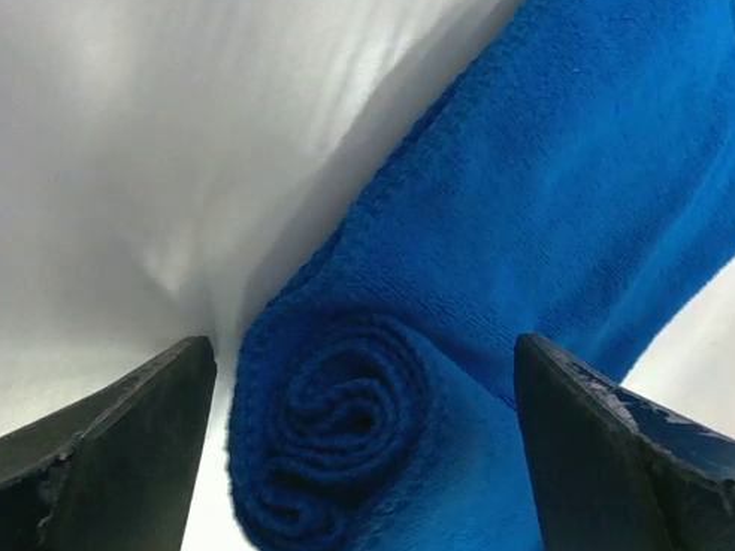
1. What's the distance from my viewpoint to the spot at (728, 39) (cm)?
The spot at (728, 39) sits about 18.5 cm away.
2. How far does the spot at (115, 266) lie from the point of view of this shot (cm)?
The spot at (115, 266) sits about 12.9 cm away.
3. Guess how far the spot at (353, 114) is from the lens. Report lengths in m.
Estimated at 0.139 m.
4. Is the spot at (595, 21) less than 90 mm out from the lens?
no
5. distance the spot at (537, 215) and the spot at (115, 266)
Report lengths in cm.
My estimate is 10.9 cm.
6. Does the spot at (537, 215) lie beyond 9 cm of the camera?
yes
